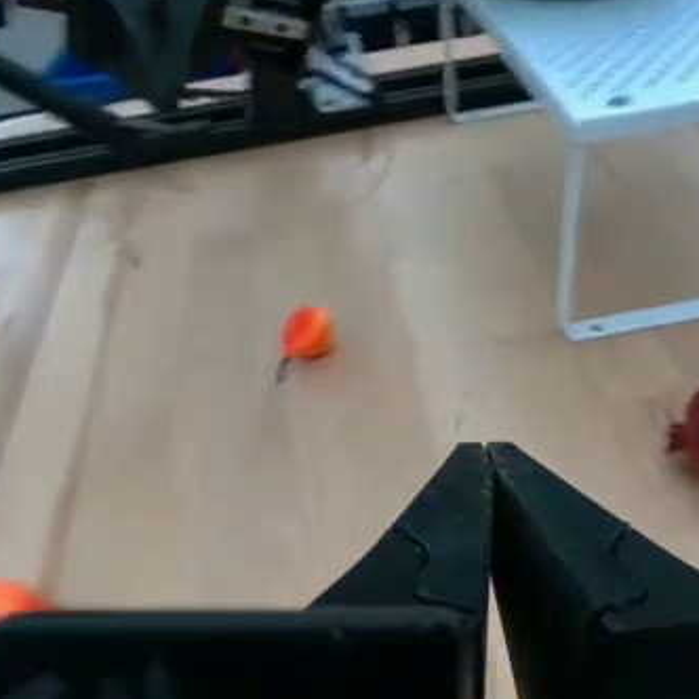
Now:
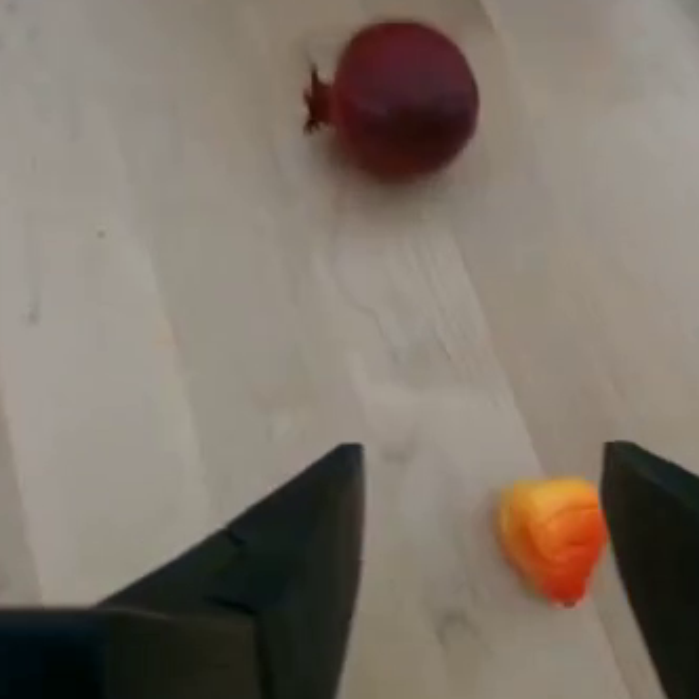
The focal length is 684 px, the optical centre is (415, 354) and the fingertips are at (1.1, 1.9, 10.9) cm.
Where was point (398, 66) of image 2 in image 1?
out of view
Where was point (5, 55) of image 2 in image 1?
[467, 424]
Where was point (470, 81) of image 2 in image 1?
out of view
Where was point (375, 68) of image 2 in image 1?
out of view
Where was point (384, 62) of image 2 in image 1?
out of view
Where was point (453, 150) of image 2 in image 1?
out of view
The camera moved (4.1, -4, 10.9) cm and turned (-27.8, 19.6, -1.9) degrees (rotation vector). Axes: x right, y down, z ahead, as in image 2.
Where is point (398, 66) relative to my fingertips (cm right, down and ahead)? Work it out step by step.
In image 1: out of view, so can't triangulate
Estimated depth ≈ 19.8 cm
Right of the camera = (x − centre x) × depth ÷ focal length = (398 − 415) × 19.8 ÷ 684 = -0.5 cm
Down from the camera = (y − centre y) × depth ÷ focal length = (66 − 354) × 19.8 ÷ 684 = -8.3 cm
From the fingertips = (right, down, depth) − fingertips = (-0.5, -8.3, 19.8) − (1.1, 1.9, 10.9) = (-1.6, -10.2, 8.9) cm
Between the fingers? no
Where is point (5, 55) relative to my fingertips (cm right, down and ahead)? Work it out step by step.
In image 1: (467, 424)
Lens distortion: small
Corrected for the turn = (467, 424) rotated by (27.8, -19.6, 1.9) degrees = (222, 68)
Disparity in x = 222 − 5 = 217 px
Pixels from centre = 222 − 415 = -193 px
Depth = (focal length × move right − pixels from centre × move ahead) ÷ disparity = (684 × 4.1 − (-193) × 10.9) ÷ 217 = (2804.4 − (-2103.7)) ÷ 217 = 4908.1 ÷ 217 = 22.6 cm
Right of the camera ≈ -13.7 cm
Down from the camera ≈ -10.0 cm
From the fingertips = (right, down, depth) − fingertips = (-13.7, -10.0, 22.6) − (1.1, 1.9, 10.9) = (-14.8, -11.9, 11.7) cm
Between the fingers? no
